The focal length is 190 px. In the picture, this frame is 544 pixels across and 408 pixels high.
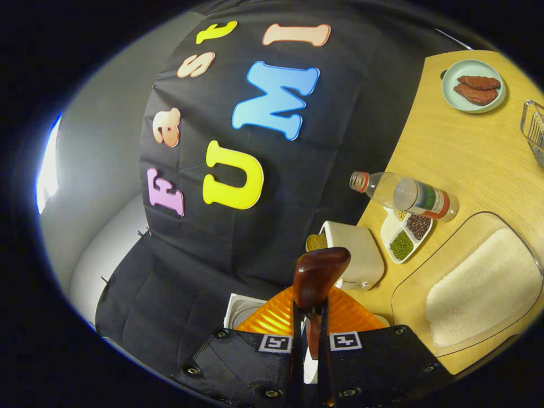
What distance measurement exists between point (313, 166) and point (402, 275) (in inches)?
21.45

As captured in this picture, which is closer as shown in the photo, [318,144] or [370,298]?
[370,298]

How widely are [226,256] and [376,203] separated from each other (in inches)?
37.15

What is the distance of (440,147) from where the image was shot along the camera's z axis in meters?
0.273

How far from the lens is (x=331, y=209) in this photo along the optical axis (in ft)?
2.590

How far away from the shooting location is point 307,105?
57.2cm

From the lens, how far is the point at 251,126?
0.680 metres

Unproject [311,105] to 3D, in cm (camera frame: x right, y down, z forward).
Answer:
(12.6, -40.8, 56.8)

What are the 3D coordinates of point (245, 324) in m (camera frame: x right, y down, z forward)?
(-0.019, 0.075, 0.080)

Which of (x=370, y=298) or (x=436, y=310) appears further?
(x=370, y=298)

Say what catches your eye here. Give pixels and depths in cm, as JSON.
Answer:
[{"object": "bottle", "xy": [406, 196], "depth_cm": 22.7}, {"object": "white toaster", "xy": [356, 258], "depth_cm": 41.7}]

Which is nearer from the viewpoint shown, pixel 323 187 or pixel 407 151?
pixel 407 151

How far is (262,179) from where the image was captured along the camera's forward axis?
31.19 inches

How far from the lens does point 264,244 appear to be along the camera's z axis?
992mm

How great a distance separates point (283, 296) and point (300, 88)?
0.702 m

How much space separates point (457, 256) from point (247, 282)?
1.279 metres

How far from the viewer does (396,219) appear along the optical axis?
40.5 cm

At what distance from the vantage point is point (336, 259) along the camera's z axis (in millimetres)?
82
